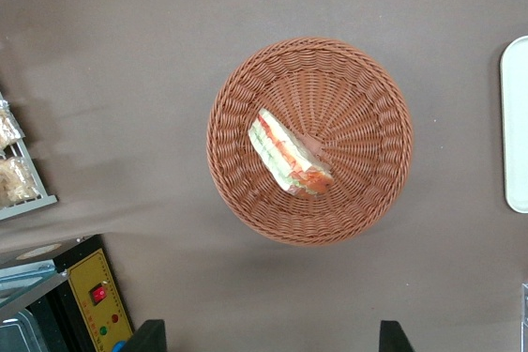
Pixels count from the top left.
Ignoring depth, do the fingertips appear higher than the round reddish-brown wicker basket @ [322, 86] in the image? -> No.
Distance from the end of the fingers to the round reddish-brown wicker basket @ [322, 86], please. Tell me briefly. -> 44.3 cm from the fingertips.
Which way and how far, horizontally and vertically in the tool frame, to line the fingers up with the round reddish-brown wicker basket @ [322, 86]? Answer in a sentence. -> The gripper should go 4.3 cm to the right and 16.9 cm up.
